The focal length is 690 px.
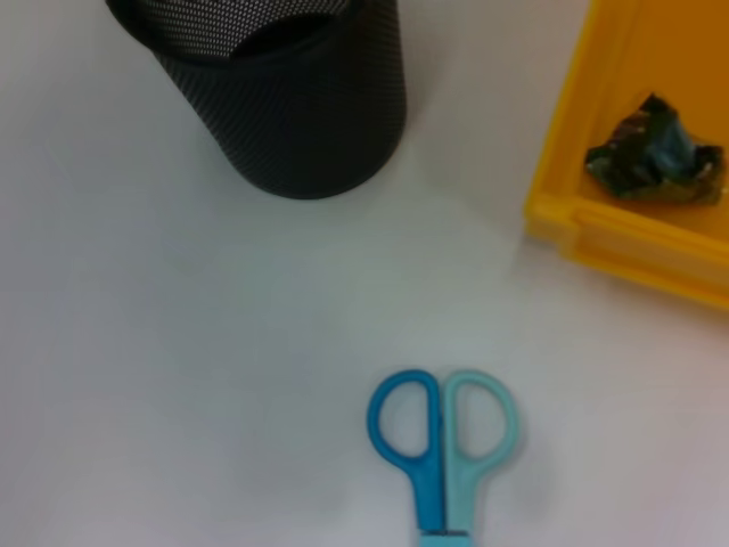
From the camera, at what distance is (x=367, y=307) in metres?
0.26

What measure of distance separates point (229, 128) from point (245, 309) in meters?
0.07

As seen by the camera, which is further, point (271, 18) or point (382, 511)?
point (271, 18)

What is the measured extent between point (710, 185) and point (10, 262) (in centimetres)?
26.6

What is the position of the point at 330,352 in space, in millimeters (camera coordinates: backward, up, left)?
(-258, -29, 15)

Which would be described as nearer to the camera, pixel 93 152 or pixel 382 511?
pixel 382 511

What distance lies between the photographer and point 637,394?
0.24 metres

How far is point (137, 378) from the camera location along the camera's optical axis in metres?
0.26

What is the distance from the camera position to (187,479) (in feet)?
0.82

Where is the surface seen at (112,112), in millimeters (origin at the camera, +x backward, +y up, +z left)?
(-292, 68, 109)

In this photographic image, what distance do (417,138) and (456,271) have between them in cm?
5.7

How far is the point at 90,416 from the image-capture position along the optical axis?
0.26m

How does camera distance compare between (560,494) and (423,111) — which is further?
(423,111)

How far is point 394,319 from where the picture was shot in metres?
0.26

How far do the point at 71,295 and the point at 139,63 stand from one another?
0.338ft

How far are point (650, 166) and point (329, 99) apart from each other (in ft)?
0.37

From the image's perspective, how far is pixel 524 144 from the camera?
0.27m

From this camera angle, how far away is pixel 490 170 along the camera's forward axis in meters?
0.27

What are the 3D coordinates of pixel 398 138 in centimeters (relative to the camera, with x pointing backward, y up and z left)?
(-27.3, 5.4, -1.0)

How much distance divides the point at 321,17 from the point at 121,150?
0.325ft

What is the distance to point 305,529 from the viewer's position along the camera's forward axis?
0.24 metres
